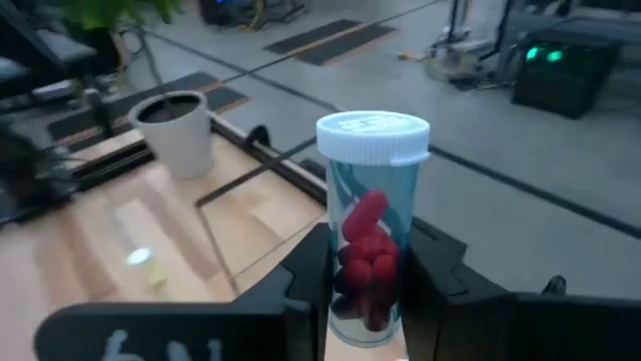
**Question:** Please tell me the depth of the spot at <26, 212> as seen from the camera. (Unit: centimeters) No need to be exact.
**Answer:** 58 cm

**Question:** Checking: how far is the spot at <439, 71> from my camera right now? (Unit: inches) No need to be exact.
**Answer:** 117 in

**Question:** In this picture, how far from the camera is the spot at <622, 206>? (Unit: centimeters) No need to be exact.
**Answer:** 161 cm

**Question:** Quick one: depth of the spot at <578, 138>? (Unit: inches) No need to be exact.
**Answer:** 82 in

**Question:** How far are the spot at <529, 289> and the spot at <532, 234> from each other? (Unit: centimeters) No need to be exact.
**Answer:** 32 cm

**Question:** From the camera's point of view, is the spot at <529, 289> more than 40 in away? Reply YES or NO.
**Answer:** YES

